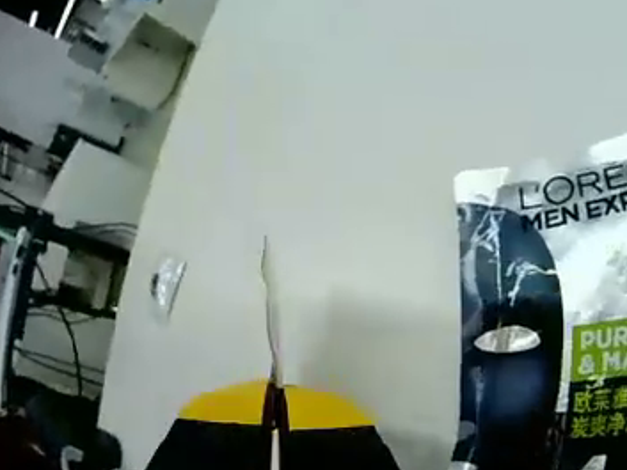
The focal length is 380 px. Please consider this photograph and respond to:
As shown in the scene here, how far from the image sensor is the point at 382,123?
200 millimetres

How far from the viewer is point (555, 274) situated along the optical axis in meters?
0.11

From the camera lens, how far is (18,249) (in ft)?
1.29

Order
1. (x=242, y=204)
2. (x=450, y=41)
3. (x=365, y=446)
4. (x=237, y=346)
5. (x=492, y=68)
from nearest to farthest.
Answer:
(x=365, y=446) → (x=492, y=68) → (x=450, y=41) → (x=237, y=346) → (x=242, y=204)

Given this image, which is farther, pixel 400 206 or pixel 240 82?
pixel 240 82

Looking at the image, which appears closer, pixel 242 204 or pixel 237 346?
pixel 237 346

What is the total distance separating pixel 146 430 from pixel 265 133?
0.876 ft

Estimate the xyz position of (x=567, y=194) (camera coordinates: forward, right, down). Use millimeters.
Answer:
(116, 95, -13)

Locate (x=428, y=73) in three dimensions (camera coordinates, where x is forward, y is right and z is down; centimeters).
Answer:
(18.6, 6.5, -8.7)

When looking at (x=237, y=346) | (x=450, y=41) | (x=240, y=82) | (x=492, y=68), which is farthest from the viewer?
(x=240, y=82)

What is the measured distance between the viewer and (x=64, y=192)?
1459 millimetres

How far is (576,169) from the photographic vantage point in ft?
0.38

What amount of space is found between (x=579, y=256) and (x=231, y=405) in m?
0.12

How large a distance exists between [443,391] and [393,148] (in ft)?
0.39

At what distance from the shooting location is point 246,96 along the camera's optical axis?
0.33 m

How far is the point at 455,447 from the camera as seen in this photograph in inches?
4.46

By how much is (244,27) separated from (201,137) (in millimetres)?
167

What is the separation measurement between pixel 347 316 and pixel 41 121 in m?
4.28

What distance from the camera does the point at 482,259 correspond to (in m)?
0.13

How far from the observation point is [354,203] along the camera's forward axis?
0.645 feet

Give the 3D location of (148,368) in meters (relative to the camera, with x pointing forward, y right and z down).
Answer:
(0.293, -0.141, 0.120)

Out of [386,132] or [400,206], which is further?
[386,132]

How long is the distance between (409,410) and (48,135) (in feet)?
14.64
